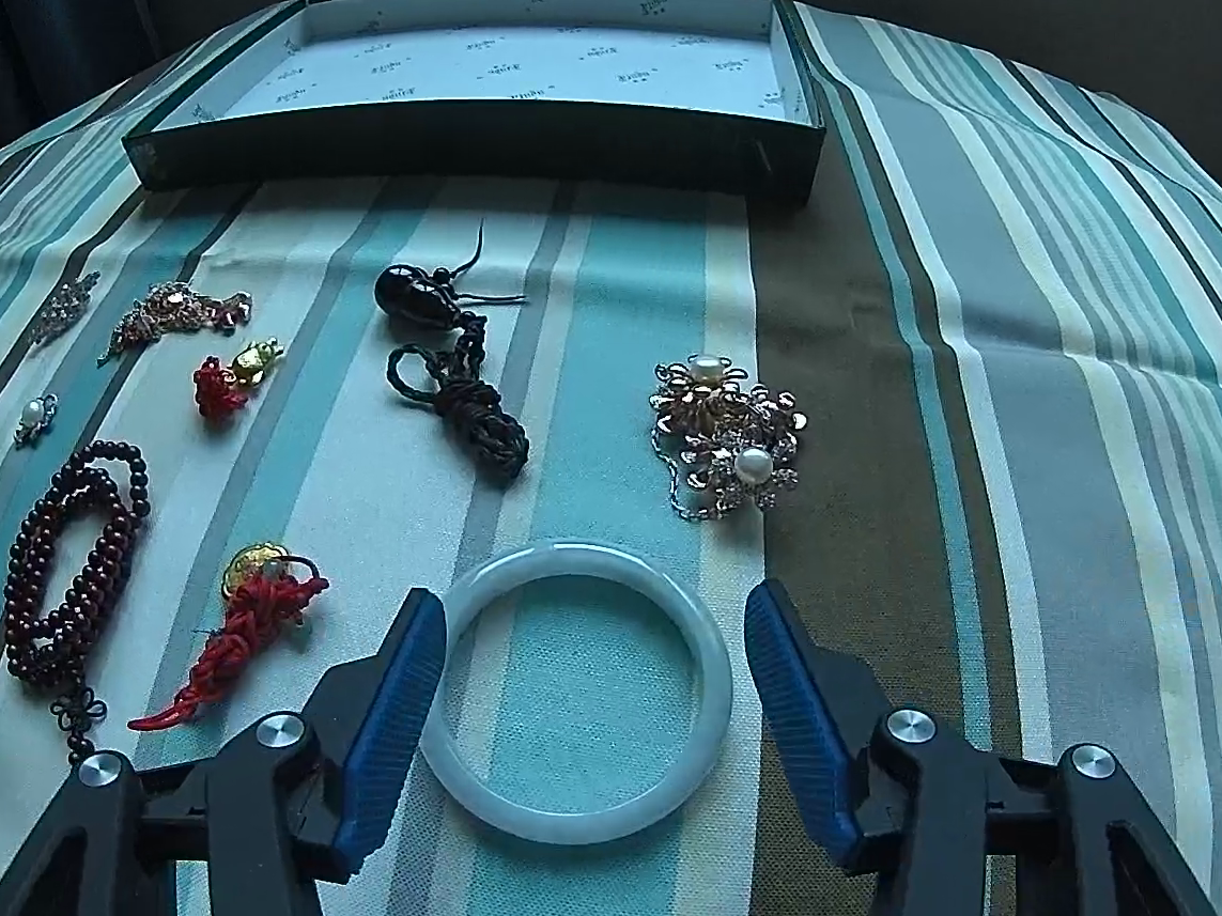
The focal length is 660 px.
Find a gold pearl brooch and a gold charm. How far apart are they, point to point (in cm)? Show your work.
Gold pearl brooch: at (728, 429), depth ≈ 17.0 cm
Gold charm: at (247, 632), depth ≈ 13.5 cm
Gap across the image ≈ 12.8 cm
Depth gap = 17.0 − 13.5 = 3.5 cm
Distance = √(gap across the image² + depth gap²) = √(12.8² + 3.5²) = 13.3 cm
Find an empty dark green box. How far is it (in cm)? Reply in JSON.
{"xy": [482, 151], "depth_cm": 24.3}
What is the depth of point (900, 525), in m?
0.157
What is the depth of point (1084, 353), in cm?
19.7
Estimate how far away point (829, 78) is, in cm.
34.2
